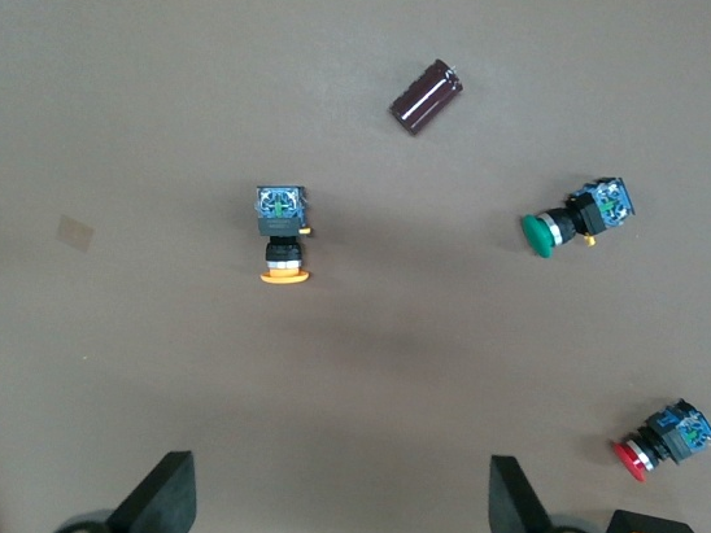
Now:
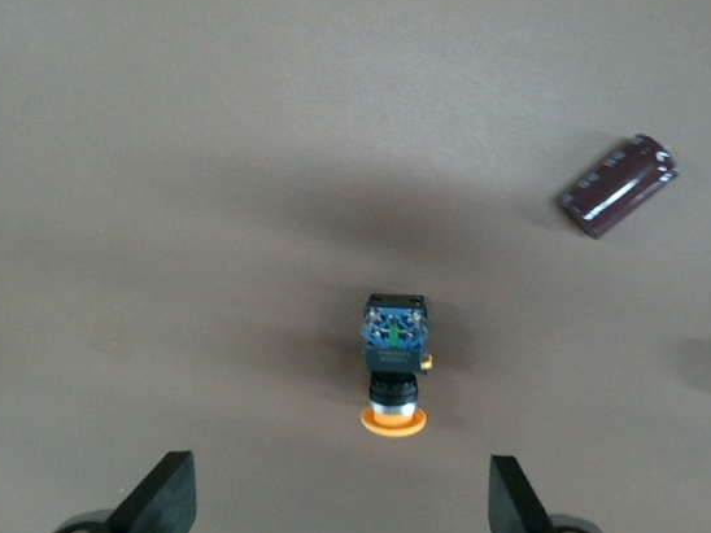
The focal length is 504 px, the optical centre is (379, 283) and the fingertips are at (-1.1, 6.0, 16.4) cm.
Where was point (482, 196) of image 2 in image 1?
[337, 109]
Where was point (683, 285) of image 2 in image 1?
[482, 170]
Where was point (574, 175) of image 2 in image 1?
[399, 92]
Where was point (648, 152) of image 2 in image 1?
[441, 71]
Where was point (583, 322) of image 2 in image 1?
[415, 199]
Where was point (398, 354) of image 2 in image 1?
[281, 222]
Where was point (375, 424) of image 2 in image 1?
[270, 277]
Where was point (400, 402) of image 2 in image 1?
[286, 259]
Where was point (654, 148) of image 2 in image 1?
[445, 68]
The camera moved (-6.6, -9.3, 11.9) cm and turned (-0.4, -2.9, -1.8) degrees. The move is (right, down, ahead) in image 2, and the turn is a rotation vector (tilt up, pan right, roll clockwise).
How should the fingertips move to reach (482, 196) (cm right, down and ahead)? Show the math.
Same point in image 1: (337, 109)
Lens distortion: small
Corrected for the turn = (337, 109) rotated by (0.4, 2.9, 1.8) degrees = (368, 105)
Parallax in x = 368 - 482 = -114 px
Pixels from centre = 368 - 379 = -11 px
Depth = (focal length · move right - pixels from centre · move ahead) / parallax = (504 · (-6.6) - (-11) · 11.9) / (-114) = (-3326.4 - (-130.9)) / (-114) = -3195.5 / (-114) = 28.0 cm
Right of the camera = (x - centre x) · depth / focal length = (482 - 379) · 28.0 / 504 = 5.7 cm
Down from the camera = (y - centre y) · depth / focal length = (196 - 283) · 28.0 / 504 = -4.8 cm
From the fingertips = (right, down, depth) - fingertips = (5.7, -4.8, 28.0) - (-1.1, 6.0, 16.4) = (6.8, -10.8, 11.6) cm
Between the fingers? no
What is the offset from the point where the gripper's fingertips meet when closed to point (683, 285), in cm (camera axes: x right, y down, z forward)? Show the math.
Same point in image 1: (482, 170)
Lens distortion: small
Corrected for the turn = (482, 170) rotated by (0.4, 2.9, 1.8) degrees = (513, 169)
Parallax in x = 513 - 683 = -170 px
Pixels from centre = 513 - 379 = 134 px
Depth = (focal length · move right - pixels from centre · move ahead) / parallax = (504 · (-6.6) - 134 · 11.9) / (-170) = (-3326.4 - 1594.6) / (-170) = -4921 / (-170) = 28.9 cm
Right of the camera ≈ 17.6 cm
Down from the camera ≈ 0.1 cm
From the fingertips = (right, down, depth) - fingertips = (17.6, 0.1, 28.9) - (-1.1, 6.0, 16.4) = (18.7, -5.9, 12.5) cm
Between the fingers? no
